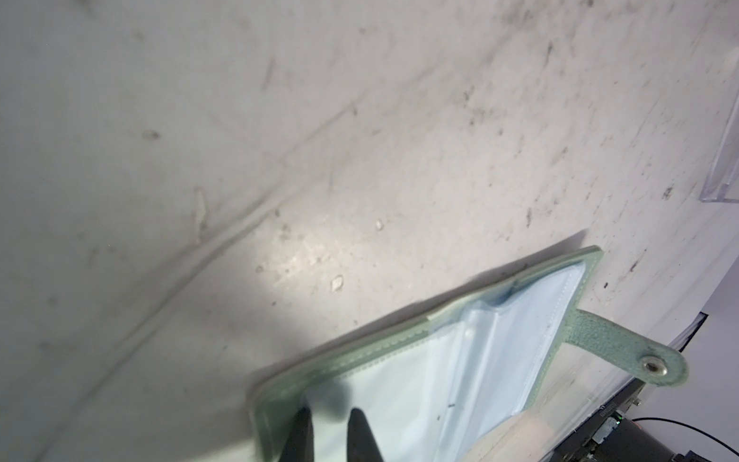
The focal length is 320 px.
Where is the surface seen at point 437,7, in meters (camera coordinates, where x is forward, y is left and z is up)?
(0.065, -0.013, 0.040)

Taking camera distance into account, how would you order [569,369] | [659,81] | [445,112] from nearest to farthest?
[445,112] → [659,81] → [569,369]

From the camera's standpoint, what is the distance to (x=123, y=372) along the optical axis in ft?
0.185

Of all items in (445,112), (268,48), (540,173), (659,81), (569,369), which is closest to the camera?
(268,48)

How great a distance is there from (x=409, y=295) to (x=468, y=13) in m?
0.066

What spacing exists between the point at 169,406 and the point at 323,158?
6.2 centimetres

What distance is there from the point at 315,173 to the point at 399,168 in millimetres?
21

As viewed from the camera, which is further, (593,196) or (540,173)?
(593,196)

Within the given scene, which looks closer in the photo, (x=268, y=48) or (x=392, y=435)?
(x=268, y=48)

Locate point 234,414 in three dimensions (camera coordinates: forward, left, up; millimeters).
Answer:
(77, 35, -45)

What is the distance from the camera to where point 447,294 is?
10.7 cm

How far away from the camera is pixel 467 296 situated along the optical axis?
4.35 inches

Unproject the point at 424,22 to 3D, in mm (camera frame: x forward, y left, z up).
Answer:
(65, -10, 38)

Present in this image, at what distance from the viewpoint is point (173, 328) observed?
5.9 centimetres

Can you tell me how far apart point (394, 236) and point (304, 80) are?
1.63 inches

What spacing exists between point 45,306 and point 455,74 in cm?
8.8

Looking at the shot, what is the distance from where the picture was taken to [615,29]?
0.101 meters

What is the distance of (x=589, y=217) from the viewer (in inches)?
5.68

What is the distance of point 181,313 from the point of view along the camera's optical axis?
59 mm

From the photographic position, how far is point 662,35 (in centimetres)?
11.7

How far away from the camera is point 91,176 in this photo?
0.142ft

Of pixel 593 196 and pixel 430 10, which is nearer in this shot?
pixel 430 10

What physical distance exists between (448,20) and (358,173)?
1.32 inches
